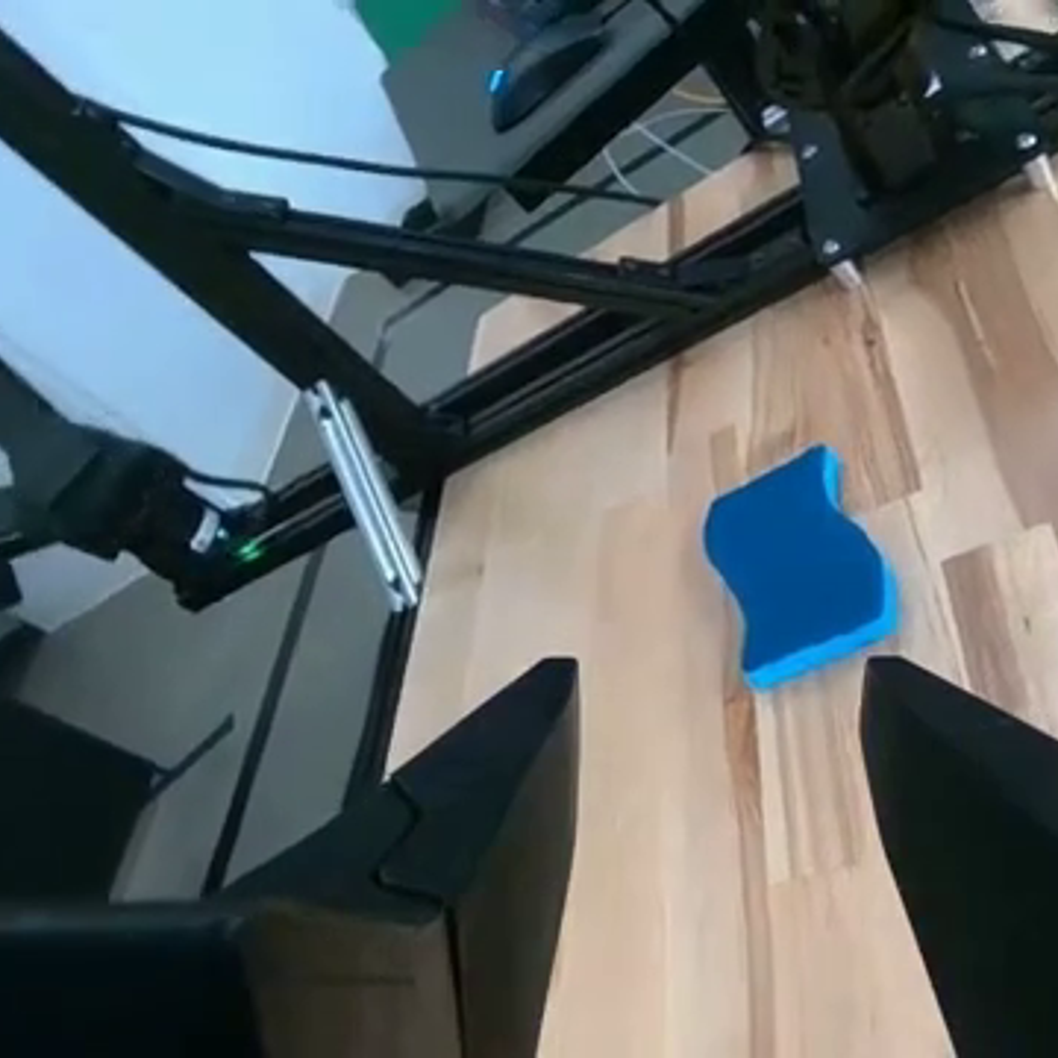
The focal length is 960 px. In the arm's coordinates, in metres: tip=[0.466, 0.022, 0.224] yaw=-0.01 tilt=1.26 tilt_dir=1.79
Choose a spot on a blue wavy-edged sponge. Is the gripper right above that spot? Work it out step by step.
Blue wavy-edged sponge: pixel (797, 562)
Going straight down, the gripper lands: right of the image
Offset right in the image ≈ -0.071 m
Offset up in the image ≈ 0.227 m
Image right, in the arm's axes = (cos(yaw), sin(yaw)) = (cos(-0.01), sin(-0.01)) = (1.000, -0.010)
Image up, in the arm's axes = (-sin(yaw), cos(yaw)) = (0.010, 1.000)
Move = offset right × image right + offset up × image up = -0.071 × (1.000, -0.010) + 0.227 × (0.010, 1.000) = (-0.069, 0.228) m
Target = tip + move = (0.466, 0.022) + (-0.069, 0.228) = (0.397, 0.250) m
Length of the move = √((-0.069)² + 0.228²) = 0.238 m
Lined up (within 0.02 m)? 0.238 ≥ 0.02, so no
